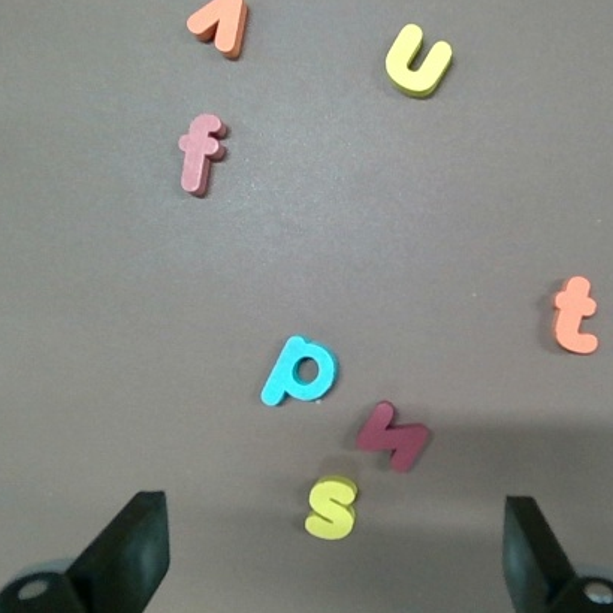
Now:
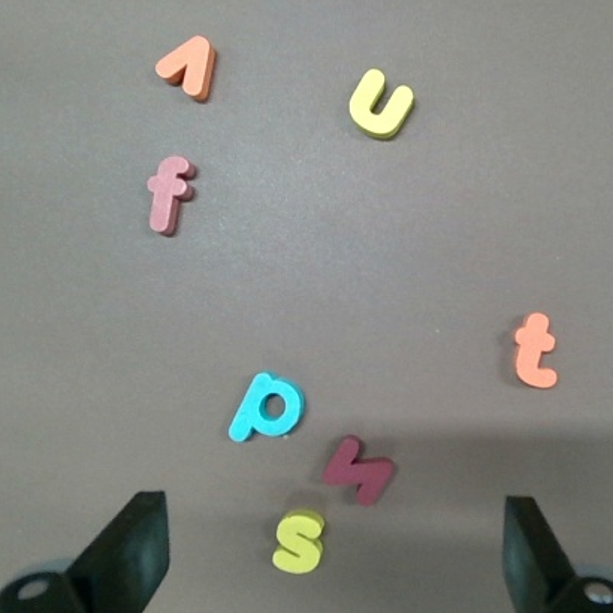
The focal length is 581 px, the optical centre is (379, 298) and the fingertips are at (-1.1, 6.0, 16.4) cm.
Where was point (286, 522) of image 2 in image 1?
[319, 488]
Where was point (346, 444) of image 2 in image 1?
[380, 410]
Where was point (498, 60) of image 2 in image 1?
[539, 15]
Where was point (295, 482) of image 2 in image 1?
[328, 447]
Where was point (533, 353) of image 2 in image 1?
[573, 318]
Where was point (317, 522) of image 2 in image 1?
[350, 488]
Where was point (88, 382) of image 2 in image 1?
[118, 345]
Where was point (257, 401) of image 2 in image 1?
[290, 365]
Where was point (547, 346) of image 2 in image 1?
[588, 310]
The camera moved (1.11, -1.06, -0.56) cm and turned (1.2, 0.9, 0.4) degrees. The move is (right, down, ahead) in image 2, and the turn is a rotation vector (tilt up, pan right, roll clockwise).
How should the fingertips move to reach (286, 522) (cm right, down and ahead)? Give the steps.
In image 1: (319, 488)
Lens distortion: small
Corrected for the turn = (319, 488) rotated by (-1.2, -0.9, -0.4) degrees = (311, 502)
Shift in x = 311 - 286 = 25 px
Pixels from centre = 311 - 379 = -68 px
Depth = (focal length * move right - pixels from centre * move ahead) / shift = (581 * 1.11 - (-68) * (-0.56)) / 25 = (644.91 - 38.08) / 25 = 606.83 / 25 = 24.3 cm
Right of the camera = (x - centre x) * depth / focal length = (286 - 379) * 24.3 / 581 = -3.9 cm
Down from the camera = (y - centre y) * depth / focal length = (522 - 298) * 24.3 / 581 = 9.4 cm
Offset = (right, down, depth) - fingertips = (-3.9, 9.4, 24.3) - (-1.1, 6.0, 16.4) = (-2.8, 3.4, 7.9) cm
Between the fingers? no
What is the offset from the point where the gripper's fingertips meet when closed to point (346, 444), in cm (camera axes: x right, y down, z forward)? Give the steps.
In image 1: (380, 410)
Lens distortion: small
Corrected for the turn = (380, 410) rotated by (-1.2, -0.9, -0.4) degrees = (372, 423)
Shift in x = 372 - 346 = 26 px
Pixels from centre = 372 - 379 = -7 px
Depth = (focal length * move right - pixels from centre * move ahead) / shift = (581 * 1.11 - (-7) * (-0.56)) / 26 = (644.91 - 3.92) / 26 = 640.99 / 26 = 24.7 cm
Right of the camera = (x - centre x) * depth / focal length = (346 - 379) * 24.7 / 581 = -1.4 cm
Down from the camera = (y - centre y) * depth / focal length = (444 - 298) * 24.7 / 581 = 6.2 cm
Offset = (right, down, depth) - fingertips = (-1.4, 6.2, 24.7) - (-1.1, 6.0, 16.4) = (-0.3, 0.2, 8.3) cm
Between the fingers? no
